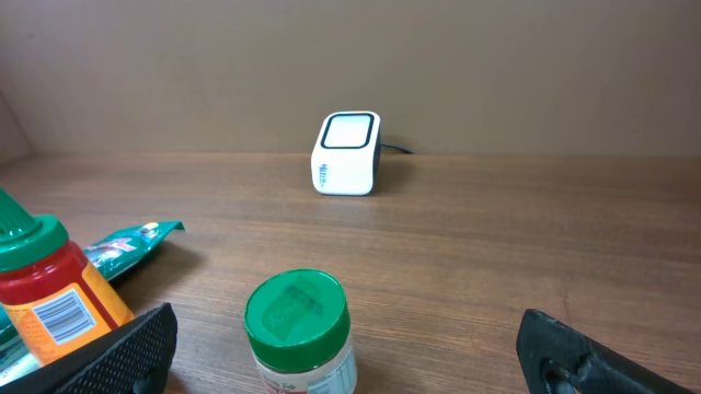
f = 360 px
distance between the green packet seen at (115, 253) and the barcode seen at (64, 316) (cm):
12.8
the jar lid seen at (296, 315) breadth (cm):
6.0
farther target (the barcode seen at (64, 316), the green packet seen at (115, 253)):
green packet
